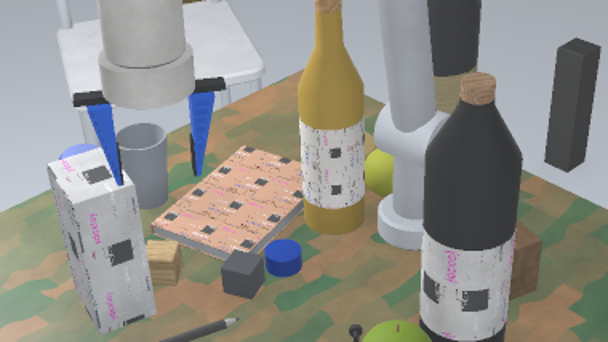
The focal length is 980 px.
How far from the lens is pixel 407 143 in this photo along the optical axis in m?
1.099

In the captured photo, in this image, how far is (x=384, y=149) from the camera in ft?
3.710

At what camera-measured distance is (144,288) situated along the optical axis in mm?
1070

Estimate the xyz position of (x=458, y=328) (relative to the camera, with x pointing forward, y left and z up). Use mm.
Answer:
(978, -152, -156)

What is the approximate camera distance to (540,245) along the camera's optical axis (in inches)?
42.02

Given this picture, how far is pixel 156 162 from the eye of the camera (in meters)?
1.224

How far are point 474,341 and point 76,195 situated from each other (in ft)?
1.396

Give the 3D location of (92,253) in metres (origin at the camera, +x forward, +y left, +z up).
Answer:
(1.012, 0.221, -0.086)

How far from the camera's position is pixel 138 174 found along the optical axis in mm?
1227

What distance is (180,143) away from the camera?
54.98 inches

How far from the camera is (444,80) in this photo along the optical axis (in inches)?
47.43

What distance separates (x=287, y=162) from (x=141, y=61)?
597mm

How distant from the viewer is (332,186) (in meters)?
1.163

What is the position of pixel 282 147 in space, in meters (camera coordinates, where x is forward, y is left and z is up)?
(1.374, 0.030, 0.032)
